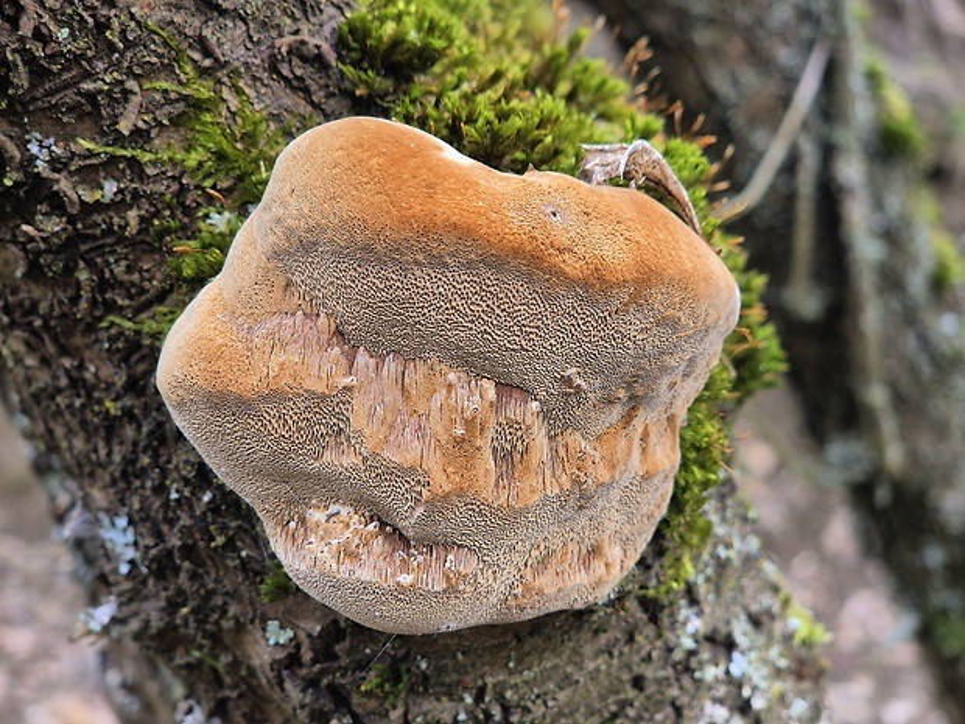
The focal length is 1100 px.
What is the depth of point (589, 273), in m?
0.148
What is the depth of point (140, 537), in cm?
19.3
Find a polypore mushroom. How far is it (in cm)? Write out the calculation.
Position in the image: (447, 376)
Edges: (167, 347), (690, 399)
Apparent span = sqrt((690 - 167)**2 + (399 - 347)**2) = 526 px
Real span ~ 7.5 cm
Distance from the camera = focal length * real span / apparent span = 1100 * 7.5 / 526 = 15.7 cm
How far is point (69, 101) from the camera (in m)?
0.169
